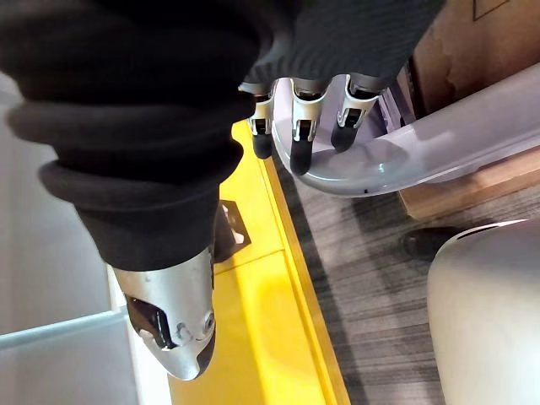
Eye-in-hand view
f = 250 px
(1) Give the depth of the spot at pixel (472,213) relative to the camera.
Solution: Roughly 51 centimeters
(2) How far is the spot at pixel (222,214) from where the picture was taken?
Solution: Roughly 54 centimeters
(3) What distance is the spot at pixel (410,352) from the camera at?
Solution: Roughly 55 centimeters
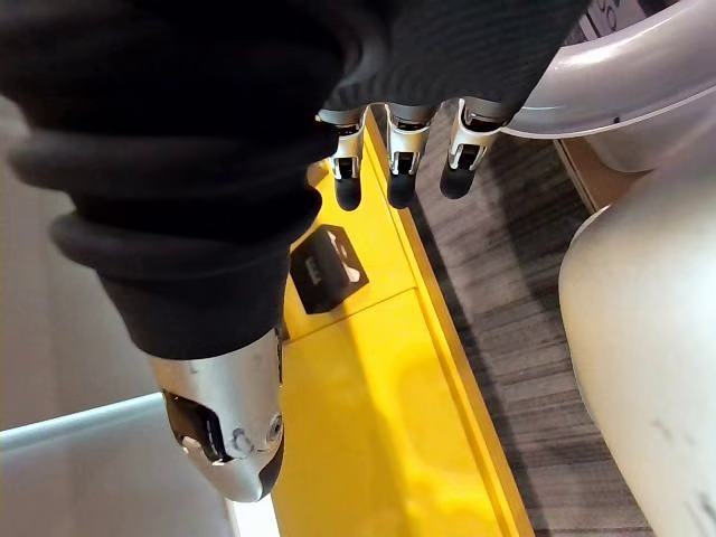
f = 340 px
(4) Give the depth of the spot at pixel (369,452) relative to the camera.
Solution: Roughly 50 centimeters
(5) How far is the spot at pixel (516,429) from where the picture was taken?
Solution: Roughly 59 centimeters
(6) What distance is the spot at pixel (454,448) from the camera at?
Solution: Roughly 43 centimeters
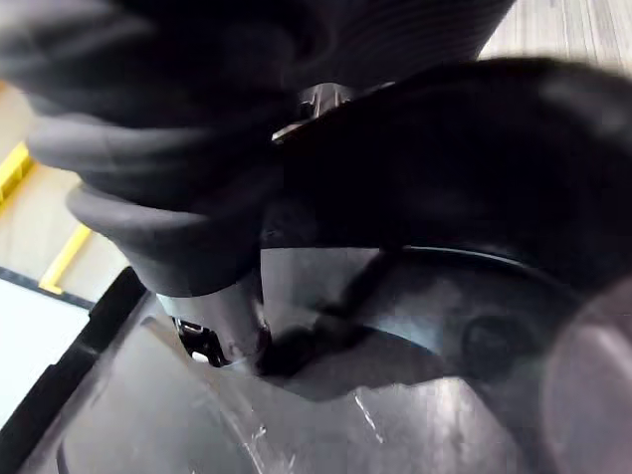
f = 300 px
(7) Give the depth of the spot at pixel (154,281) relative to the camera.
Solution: Roughly 8 centimeters
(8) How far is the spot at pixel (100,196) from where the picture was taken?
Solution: Roughly 6 centimeters
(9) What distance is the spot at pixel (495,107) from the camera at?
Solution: Roughly 10 centimeters
